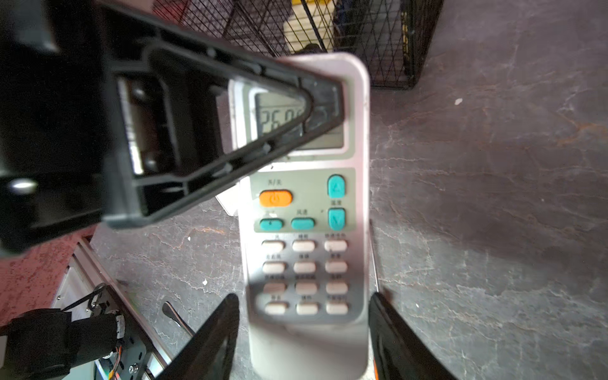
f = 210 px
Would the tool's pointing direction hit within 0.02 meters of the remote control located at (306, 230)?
no
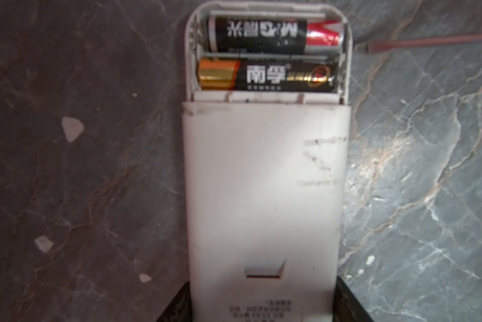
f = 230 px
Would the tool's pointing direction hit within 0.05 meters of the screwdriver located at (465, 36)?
no
